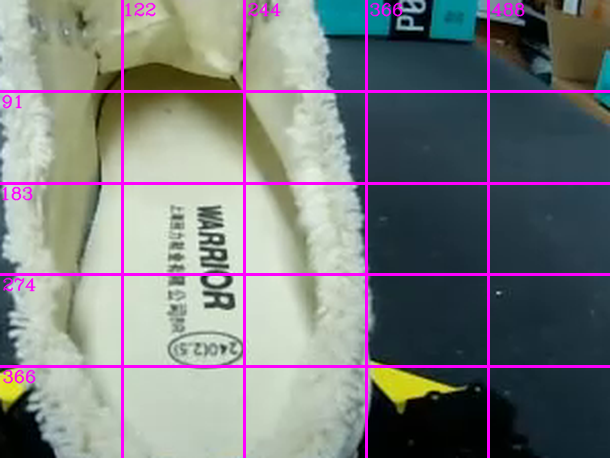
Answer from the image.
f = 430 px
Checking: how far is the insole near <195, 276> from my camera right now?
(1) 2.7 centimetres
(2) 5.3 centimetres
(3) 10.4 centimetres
3
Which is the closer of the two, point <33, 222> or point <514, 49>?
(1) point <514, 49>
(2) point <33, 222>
2
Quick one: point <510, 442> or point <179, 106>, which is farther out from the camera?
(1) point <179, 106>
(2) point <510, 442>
1
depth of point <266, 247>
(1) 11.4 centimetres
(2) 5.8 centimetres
1
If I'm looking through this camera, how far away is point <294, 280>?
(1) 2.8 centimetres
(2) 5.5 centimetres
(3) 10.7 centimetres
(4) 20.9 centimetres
3
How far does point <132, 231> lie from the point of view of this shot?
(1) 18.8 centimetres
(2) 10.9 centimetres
2
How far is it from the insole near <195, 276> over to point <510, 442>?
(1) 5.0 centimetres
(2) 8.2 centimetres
2
